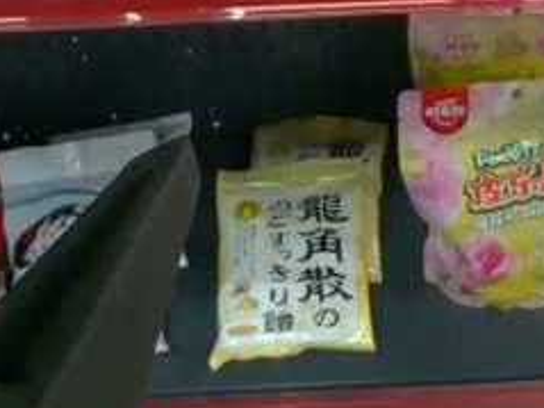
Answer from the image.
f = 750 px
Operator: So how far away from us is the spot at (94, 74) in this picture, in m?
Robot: ~0.760 m
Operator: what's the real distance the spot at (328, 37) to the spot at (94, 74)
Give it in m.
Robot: ~0.230 m
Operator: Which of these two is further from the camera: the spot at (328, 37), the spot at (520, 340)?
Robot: The spot at (328, 37)
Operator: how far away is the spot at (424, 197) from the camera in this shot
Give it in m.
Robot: ~0.549 m
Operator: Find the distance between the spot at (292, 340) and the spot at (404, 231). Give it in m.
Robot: ~0.153 m
